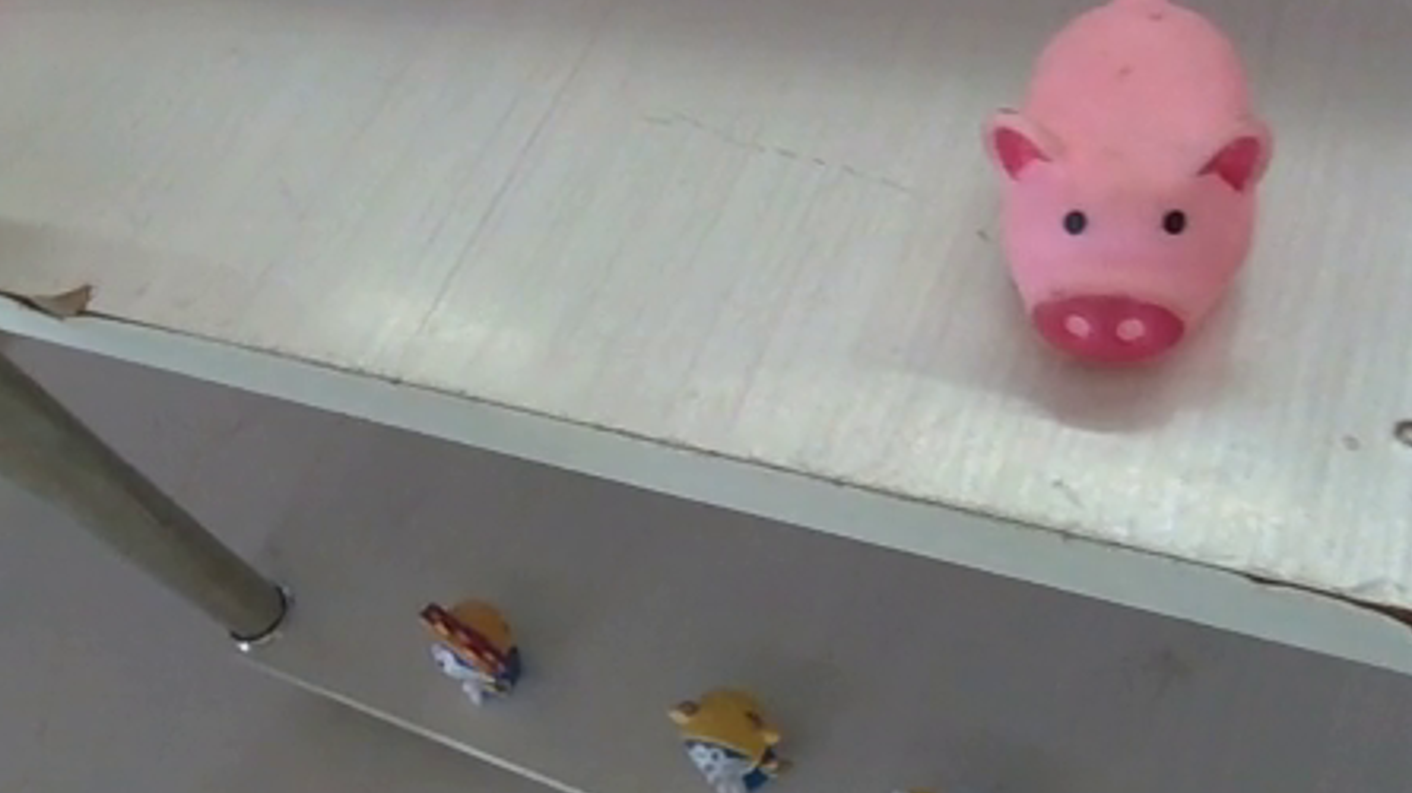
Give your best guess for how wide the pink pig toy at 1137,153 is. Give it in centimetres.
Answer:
3.8 centimetres
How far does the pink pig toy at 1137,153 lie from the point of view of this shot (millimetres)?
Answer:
145 millimetres
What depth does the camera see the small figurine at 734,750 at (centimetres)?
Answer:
40.8 centimetres
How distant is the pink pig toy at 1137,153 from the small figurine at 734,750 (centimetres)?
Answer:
29.7 centimetres
